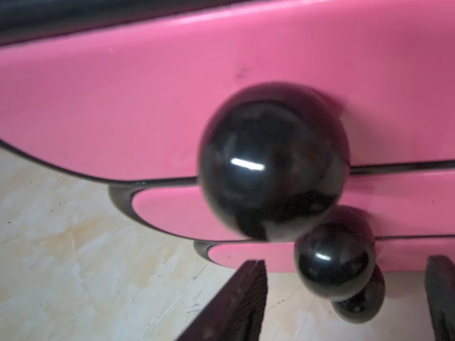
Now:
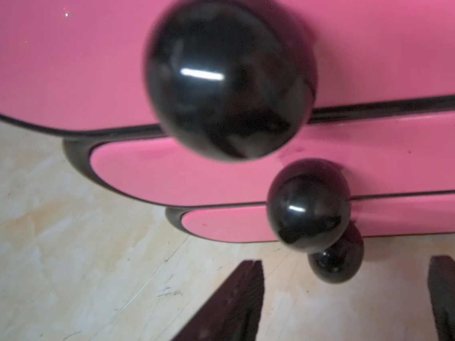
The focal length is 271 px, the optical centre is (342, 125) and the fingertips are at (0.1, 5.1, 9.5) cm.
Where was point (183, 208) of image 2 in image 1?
[210, 242]
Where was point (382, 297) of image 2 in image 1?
[404, 320]
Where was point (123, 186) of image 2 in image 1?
[159, 223]
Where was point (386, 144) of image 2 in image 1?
[410, 195]
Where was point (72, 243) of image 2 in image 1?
[109, 259]
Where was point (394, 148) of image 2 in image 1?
[417, 198]
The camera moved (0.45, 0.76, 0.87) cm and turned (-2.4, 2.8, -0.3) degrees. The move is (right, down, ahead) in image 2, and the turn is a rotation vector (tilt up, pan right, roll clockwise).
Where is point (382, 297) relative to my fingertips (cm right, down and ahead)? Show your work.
Match in image 1: (404, 320)
Lens distortion: small
With the camera's turn undone = (404, 320) rotated by (2.4, -2.8, 0.3) degrees = (388, 302)
Parallax in x = 388 − 382 = 6 px, too small to triangulate
Depth by eye ≈ 16.2 cm
Right of the camera ≈ 2.4 cm
Down from the camera ≈ 9.6 cm
Offset = (right, down, depth) − fingertips = (2.4, 9.6, 16.2) − (0.1, 5.1, 9.5) = (2.3, 4.5, 6.7) cm
Between the fingers? no
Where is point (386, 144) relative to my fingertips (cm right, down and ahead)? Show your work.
Match in image 1: (410, 195)
Lens distortion: small, but non-square pixels can throw off triangulation
Depth by eye ≈ 8.4 cm
Right of the camera = (x − centre x) × depth / focal length = (386 − 342) × 8.4 / 271 = 1.4 cm
Down from the camera = (y − centre y) × depth / focal length = (144 − 125) × 8.4 / 271 = 0.6 cm
Offset = (right, down, depth) − fingertips = (1.4, 0.6, 8.4) − (0.1, 5.1, 9.5) = (1.3, -4.5, -1.1) cm
Between the fingers? no
